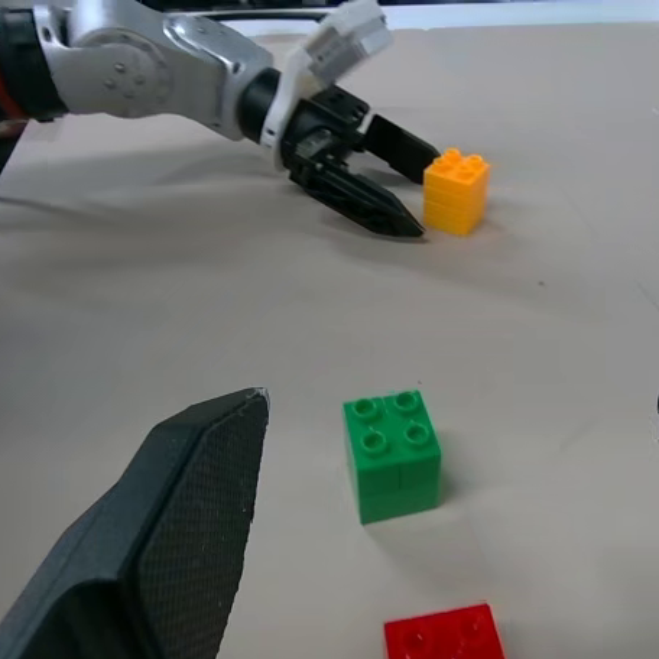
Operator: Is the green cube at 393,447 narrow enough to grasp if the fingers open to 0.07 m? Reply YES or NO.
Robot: YES
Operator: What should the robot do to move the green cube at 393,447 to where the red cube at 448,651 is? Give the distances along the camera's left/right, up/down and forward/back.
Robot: Right by 0.017 m, down by 0.049 m, back by 0.050 m
